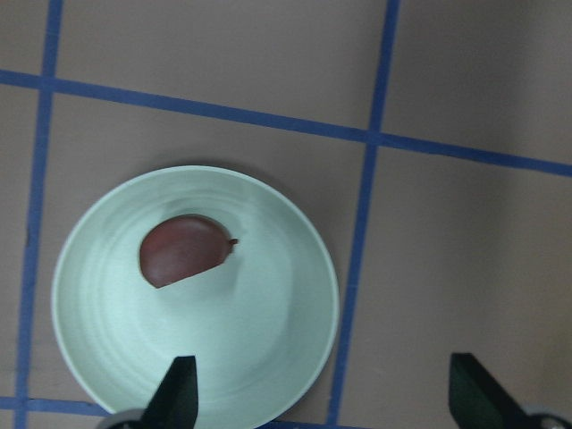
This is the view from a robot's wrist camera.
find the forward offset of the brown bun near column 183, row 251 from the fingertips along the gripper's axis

0.12 metres

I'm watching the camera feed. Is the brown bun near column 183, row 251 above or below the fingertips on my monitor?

above

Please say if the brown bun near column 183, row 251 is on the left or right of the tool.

left

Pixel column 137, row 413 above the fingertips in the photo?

no

